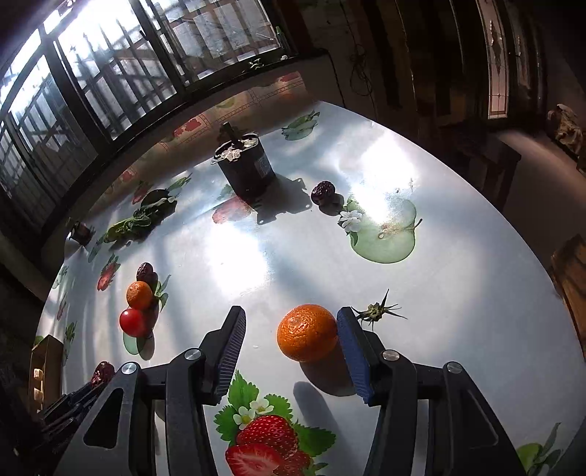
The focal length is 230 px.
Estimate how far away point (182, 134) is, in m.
0.43
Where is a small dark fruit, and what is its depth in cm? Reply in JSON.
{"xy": [322, 195], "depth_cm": 20.3}
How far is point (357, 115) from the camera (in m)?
0.23
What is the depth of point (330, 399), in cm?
11.0
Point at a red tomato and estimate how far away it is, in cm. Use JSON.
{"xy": [133, 319], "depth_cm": 17.3}
